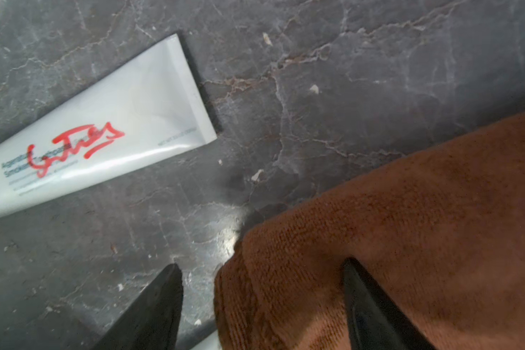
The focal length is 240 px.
From the viewpoint of someone looking out from the camera, is the brown terry cloth located at <475, 225> on their left or right?
=> right
Suppose the photo fades out column by column, beginning on the right. Is the tube located at <135, 120> gone before the middle of the picture?
=> no
Splitting the photo down the middle, which half would be safe to throw away if the tube located at <135, 120> is needed, left or right?
=> right
